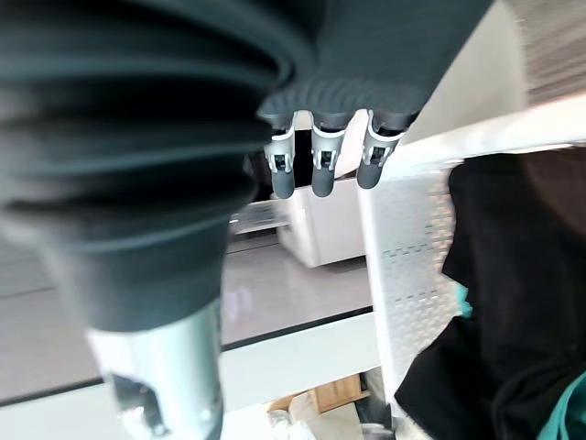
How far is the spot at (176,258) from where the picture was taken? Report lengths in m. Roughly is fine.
0.06
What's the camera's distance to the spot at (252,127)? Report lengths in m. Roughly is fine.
0.06
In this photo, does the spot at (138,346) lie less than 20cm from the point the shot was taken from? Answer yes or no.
yes
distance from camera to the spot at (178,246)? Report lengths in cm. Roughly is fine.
6
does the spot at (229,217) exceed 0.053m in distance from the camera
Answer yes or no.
yes
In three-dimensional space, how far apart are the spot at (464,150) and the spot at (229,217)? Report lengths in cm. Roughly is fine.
19
